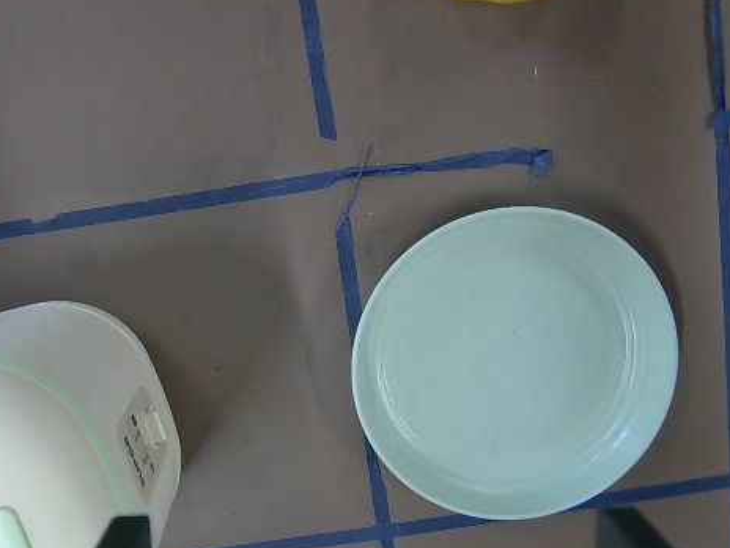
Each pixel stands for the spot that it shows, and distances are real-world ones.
What's the distance between the spot at pixel column 348, row 73 and the spot at pixel column 313, row 166? Best guess: 0.059 meters.
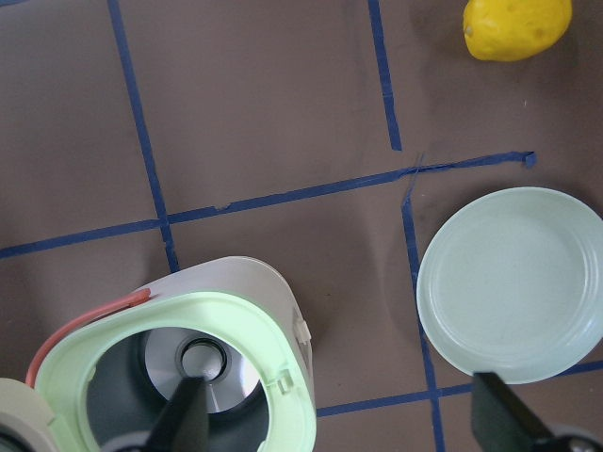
What's the distance between the spot at pixel column 476, row 135 and the spot at pixel column 397, row 66? Best guess: 0.102 meters.
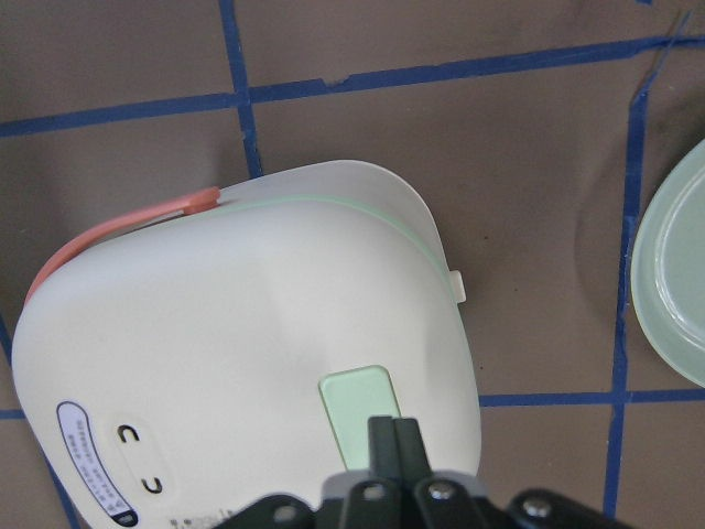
What's the distance between the spot at pixel column 680, row 219 and the spot at pixel column 635, row 427? Best guess: 0.164 meters.
